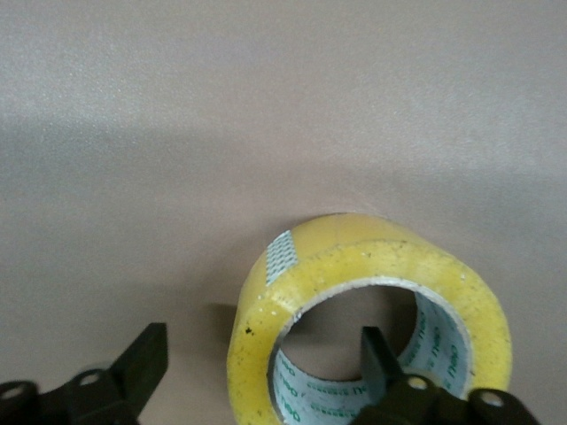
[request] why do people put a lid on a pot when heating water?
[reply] it keeps the heat in so the water boils faster.
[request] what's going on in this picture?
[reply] a roll of yellowish tape sits on a plain greyish surface, with two black gripper fingers at the bottom edge, one of them reaching into the roll's hole.
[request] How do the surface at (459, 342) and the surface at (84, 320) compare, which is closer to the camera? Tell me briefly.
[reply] Going with the surface at (459, 342).
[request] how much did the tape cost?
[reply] i can't tell its price from a photo.
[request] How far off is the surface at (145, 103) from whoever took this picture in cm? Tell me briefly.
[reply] The surface at (145, 103) sits about 14.7 cm away.
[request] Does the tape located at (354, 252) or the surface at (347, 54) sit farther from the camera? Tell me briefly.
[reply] The surface at (347, 54) is further.
